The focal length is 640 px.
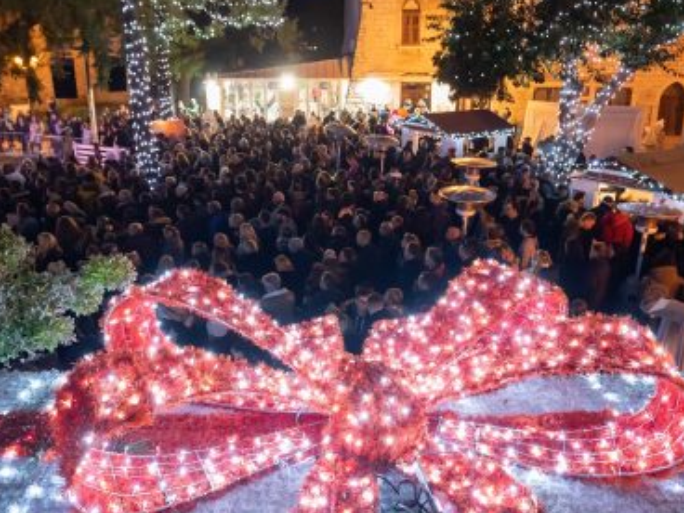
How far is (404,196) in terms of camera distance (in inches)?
415

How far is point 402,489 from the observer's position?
267 cm

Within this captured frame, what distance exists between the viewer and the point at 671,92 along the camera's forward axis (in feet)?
86.7

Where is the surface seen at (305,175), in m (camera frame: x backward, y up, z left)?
(-12.10, 1.54, 0.69)

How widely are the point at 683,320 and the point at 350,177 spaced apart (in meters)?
7.57

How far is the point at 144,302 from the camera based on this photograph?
8.62 feet

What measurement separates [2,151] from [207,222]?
1499 cm

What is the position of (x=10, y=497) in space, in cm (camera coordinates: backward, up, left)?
(-258, -95, 132)

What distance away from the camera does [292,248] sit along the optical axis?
26.6 ft

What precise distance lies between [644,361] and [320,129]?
1768cm

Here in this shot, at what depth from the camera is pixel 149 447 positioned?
9.01ft

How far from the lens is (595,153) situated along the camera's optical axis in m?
19.2

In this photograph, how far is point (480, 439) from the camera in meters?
2.75

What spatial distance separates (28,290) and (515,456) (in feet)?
10.8

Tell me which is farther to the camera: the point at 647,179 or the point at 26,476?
the point at 647,179

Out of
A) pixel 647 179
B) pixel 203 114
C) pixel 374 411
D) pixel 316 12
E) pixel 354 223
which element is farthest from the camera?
pixel 316 12

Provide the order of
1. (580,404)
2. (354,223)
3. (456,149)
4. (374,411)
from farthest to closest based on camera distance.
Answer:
(456,149) → (354,223) → (580,404) → (374,411)

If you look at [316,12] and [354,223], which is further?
[316,12]

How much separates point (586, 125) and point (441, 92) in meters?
8.44

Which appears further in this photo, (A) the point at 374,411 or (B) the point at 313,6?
(B) the point at 313,6

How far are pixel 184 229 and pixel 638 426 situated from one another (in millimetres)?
7455

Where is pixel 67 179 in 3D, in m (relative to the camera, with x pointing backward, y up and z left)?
(-11.64, 1.42, 5.02)

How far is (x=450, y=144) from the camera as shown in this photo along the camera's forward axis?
1813 cm
